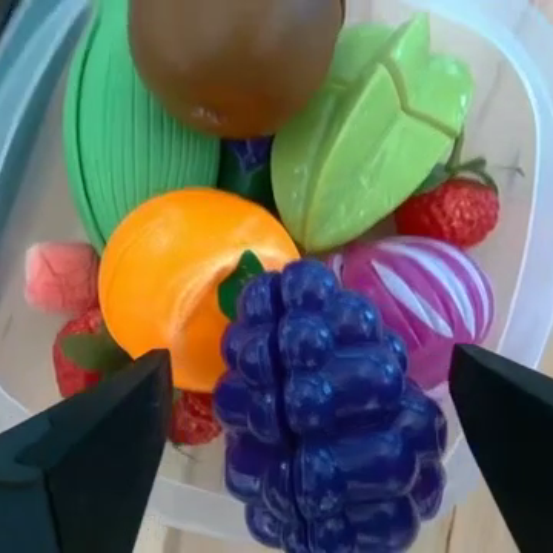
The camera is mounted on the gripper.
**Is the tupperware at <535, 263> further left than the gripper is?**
No

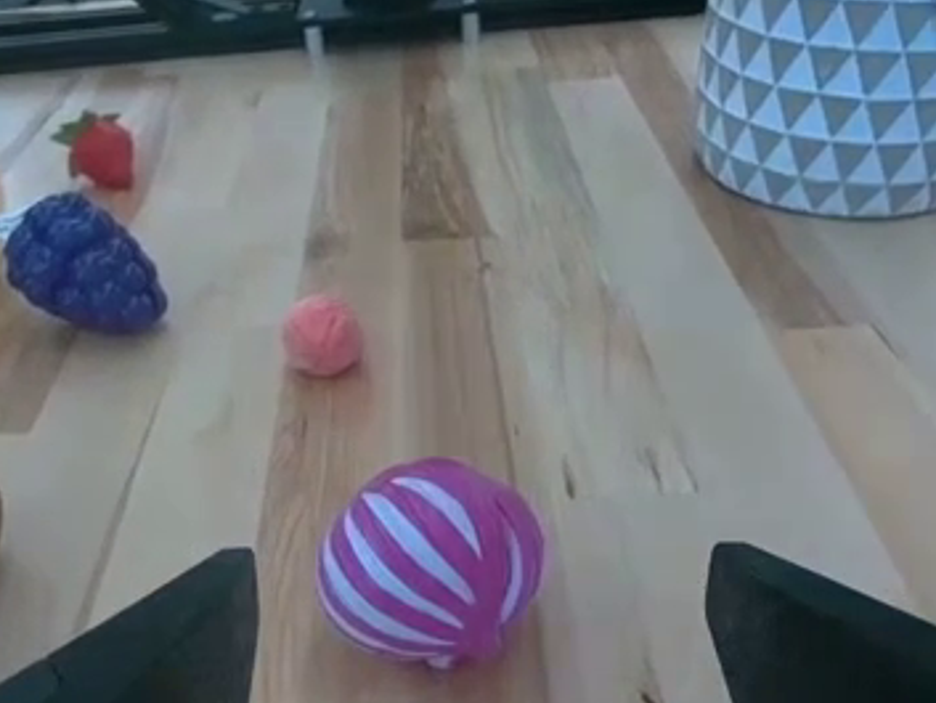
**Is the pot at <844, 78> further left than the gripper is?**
No

